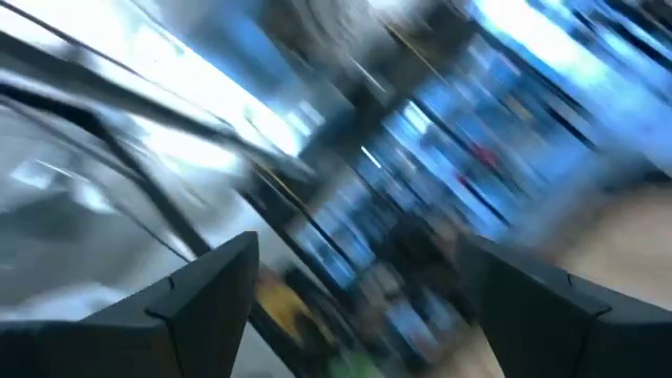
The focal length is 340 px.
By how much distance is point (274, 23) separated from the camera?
1755 millimetres

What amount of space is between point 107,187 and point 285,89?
1.010 meters

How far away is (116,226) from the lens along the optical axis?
1.481m

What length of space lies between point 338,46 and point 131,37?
1105mm

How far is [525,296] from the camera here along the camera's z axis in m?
0.076

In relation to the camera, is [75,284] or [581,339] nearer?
[581,339]

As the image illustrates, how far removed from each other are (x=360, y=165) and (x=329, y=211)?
342 mm

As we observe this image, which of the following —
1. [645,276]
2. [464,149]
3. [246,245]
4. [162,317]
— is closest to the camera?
[162,317]

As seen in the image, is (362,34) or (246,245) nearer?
(246,245)

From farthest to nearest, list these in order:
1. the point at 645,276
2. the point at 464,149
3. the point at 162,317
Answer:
the point at 464,149, the point at 645,276, the point at 162,317

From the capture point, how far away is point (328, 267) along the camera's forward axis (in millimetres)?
2045

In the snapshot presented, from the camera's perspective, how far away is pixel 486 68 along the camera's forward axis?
1975 mm

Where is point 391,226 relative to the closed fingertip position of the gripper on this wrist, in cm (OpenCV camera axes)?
(31.7, 19.2, 188.9)

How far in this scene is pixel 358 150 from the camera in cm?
212.2

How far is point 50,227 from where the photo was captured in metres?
1.363

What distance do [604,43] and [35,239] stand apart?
2820 millimetres

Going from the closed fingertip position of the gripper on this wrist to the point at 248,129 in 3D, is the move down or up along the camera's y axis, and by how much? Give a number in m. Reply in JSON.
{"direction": "up", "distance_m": 0.343}

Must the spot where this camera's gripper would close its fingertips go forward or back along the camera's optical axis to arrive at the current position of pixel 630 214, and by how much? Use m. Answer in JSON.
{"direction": "forward", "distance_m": 0.559}

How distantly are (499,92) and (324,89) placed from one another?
3.303ft

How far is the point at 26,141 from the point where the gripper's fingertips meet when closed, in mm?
1516

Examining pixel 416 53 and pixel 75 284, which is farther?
pixel 416 53

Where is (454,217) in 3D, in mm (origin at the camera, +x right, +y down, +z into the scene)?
(671, 157, 1928)

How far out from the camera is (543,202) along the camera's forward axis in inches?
70.23

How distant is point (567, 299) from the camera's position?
65 mm

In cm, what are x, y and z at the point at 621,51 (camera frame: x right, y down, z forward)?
(148.2, -71.4, 175.8)

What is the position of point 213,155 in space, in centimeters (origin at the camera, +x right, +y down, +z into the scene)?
(-62.4, -17.6, 177.5)

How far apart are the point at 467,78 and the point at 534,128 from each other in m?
0.468
